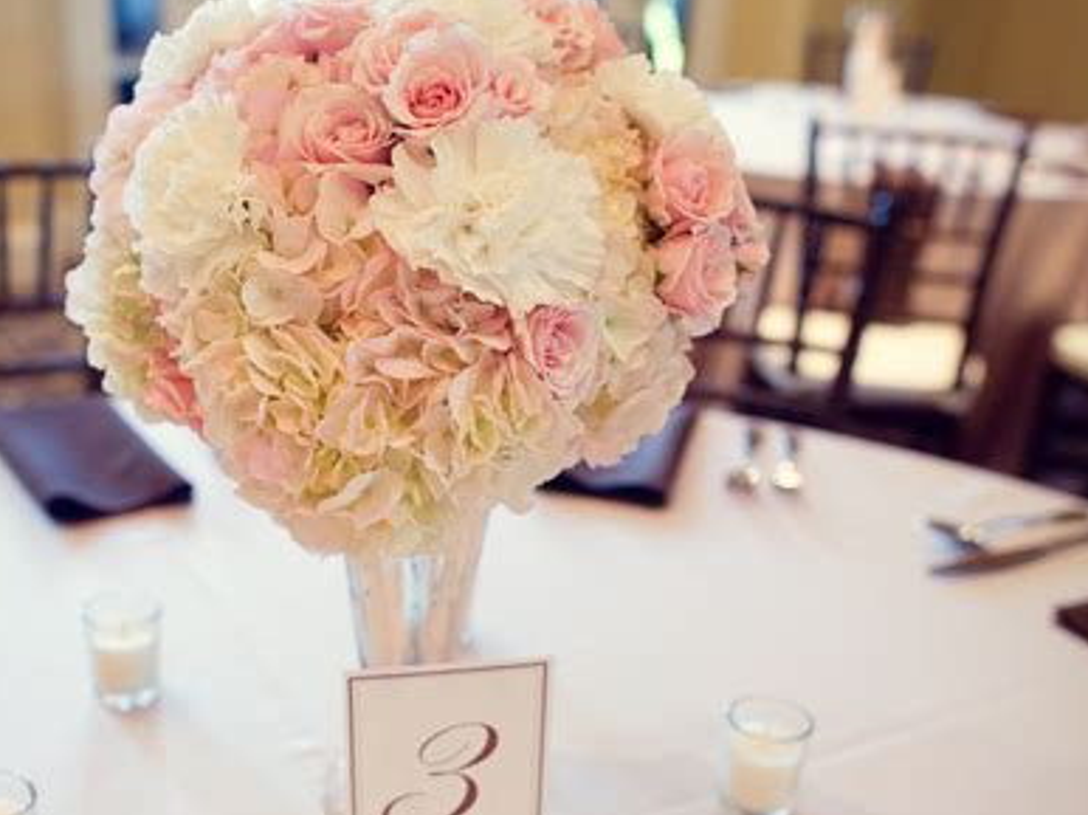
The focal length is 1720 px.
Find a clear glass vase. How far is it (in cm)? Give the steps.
Position in the image: (410, 616)
Opposite edges: (325, 813), (477, 509)
Size in the image = sqrt((477 - 325)^2 + (813 - 509)^2) = 340 px
True size: about 15.8 cm
Distance = focal length * true size / size in the image = 1720 * 15.8 / 340 = 79.9 cm
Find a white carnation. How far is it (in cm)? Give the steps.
Position in the image: (497, 215)
Opposite edges: (396, 179), (601, 252)
Size in the image = sqrt((601 - 396)^2 + (252 - 179)^2) = 218 px
True size: about 7.9 cm
Distance = focal length * true size / size in the image = 1720 * 7.9 / 218 = 62.3 cm
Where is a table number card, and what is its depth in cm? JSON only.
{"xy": [446, 768], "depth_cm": 74.9}
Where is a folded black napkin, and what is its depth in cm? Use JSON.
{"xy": [80, 458], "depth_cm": 119.9}
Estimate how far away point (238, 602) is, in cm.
105.0
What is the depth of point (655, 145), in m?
0.69
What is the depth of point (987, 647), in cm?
104.4
